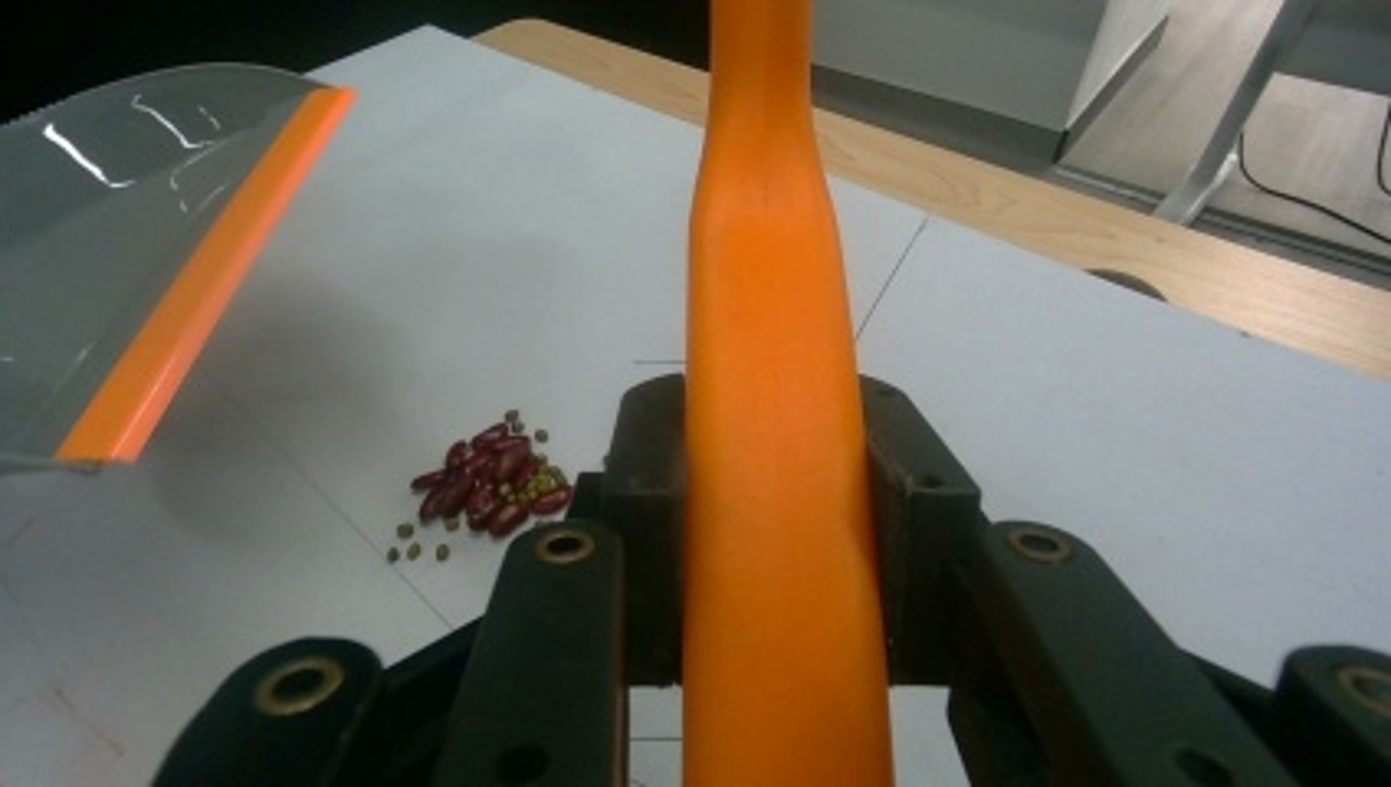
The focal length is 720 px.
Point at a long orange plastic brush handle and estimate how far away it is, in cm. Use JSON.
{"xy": [785, 680], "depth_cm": 7.4}
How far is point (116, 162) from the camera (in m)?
0.270
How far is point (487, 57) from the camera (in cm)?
52.1
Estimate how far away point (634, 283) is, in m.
0.340
